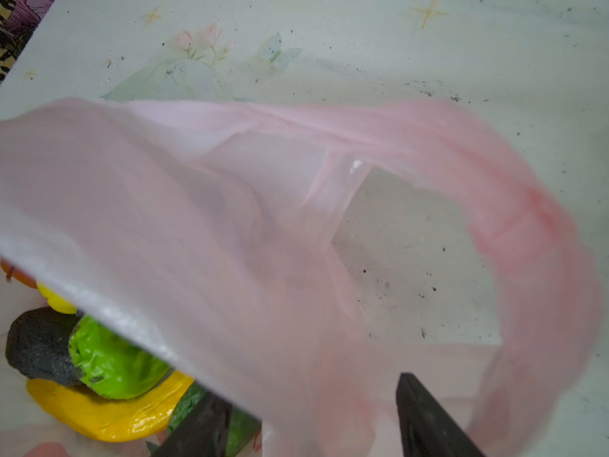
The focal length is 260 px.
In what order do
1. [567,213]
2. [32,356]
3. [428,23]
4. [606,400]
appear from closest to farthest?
1. [606,400]
2. [567,213]
3. [32,356]
4. [428,23]

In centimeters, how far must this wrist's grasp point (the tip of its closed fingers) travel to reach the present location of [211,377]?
4.1

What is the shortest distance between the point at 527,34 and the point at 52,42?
0.58 m

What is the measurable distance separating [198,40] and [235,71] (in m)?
0.07

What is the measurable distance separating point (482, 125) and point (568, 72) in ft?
0.26

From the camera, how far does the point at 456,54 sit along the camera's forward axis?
0.752ft

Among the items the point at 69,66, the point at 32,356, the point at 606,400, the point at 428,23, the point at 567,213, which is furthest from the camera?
the point at 69,66

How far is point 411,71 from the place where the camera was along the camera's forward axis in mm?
236

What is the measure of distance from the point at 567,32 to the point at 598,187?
13.1 cm

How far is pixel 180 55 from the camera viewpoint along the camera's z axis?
321mm

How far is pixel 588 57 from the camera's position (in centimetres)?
20.0

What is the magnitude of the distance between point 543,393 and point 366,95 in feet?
0.82

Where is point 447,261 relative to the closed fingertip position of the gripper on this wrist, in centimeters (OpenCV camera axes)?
(10.2, -3.1, 9.1)

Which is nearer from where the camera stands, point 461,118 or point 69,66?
point 461,118

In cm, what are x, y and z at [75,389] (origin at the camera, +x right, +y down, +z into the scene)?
(-18.2, 11.9, 20.7)

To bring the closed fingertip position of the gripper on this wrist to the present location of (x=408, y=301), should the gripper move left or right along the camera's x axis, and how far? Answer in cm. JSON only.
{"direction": "right", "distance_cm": 7.3}

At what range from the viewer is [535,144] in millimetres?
188

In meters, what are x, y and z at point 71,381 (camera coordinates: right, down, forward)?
(-0.178, 0.109, 0.200)

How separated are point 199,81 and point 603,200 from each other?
14.87 inches

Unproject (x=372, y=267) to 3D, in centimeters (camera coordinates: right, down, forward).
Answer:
(5.3, 2.9, 19.7)

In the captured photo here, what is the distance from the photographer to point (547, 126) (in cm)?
19.0

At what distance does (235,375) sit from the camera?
10.7 cm

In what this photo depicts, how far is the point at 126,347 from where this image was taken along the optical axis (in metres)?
0.17

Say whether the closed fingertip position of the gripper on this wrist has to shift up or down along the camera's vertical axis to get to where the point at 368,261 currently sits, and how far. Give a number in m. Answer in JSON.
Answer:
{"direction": "up", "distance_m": 0.030}

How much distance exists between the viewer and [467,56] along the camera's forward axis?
0.742 feet

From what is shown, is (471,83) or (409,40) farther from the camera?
(409,40)
